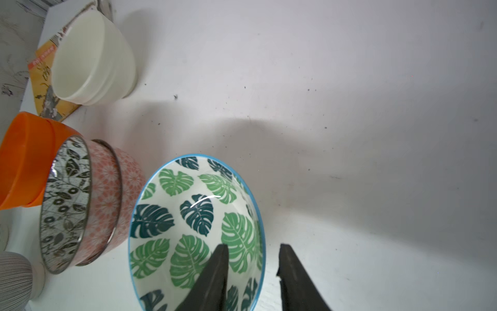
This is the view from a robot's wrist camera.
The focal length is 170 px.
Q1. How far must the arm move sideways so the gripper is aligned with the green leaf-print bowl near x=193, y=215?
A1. 5.7 centimetres to the left, more or less.

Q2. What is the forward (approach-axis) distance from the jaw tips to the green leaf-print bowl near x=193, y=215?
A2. Approximately 6.6 centimetres.

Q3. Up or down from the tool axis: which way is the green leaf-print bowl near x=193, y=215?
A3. It's down in the gripper's frame.

